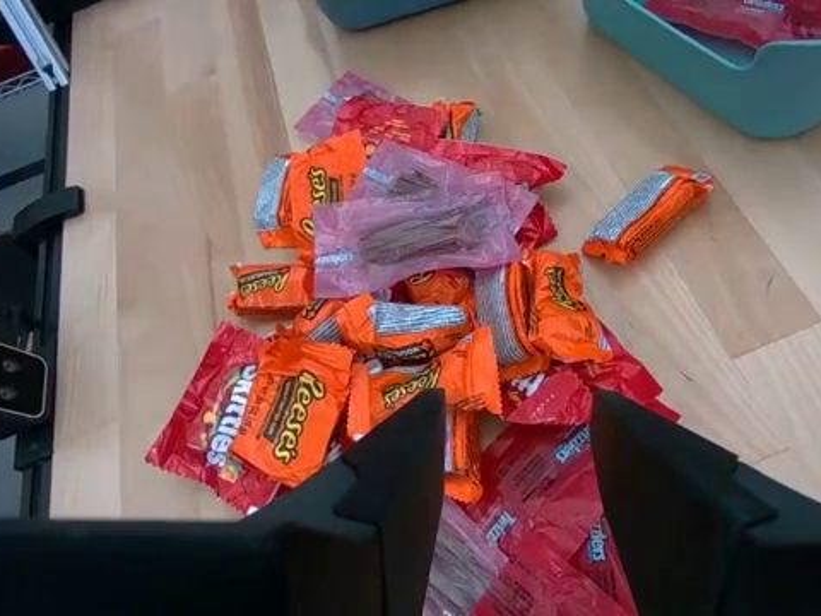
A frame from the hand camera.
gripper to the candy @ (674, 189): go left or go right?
right

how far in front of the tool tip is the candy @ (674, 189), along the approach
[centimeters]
approximately 20.0 centimeters

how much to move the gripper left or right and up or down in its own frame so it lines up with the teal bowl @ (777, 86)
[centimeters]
14.0 centimeters right and 6.5 centimeters up

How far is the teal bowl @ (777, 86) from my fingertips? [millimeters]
approximately 251 millimeters

